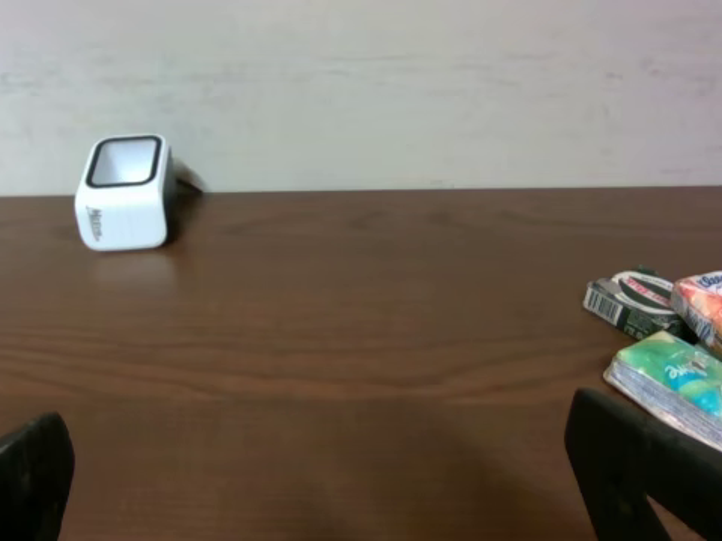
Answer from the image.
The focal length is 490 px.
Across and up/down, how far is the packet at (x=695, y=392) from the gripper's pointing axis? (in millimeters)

The gripper should go 219 millimeters to the right and 106 millimeters down.

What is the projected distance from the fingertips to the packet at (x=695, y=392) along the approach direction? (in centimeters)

14.8 centimeters more.

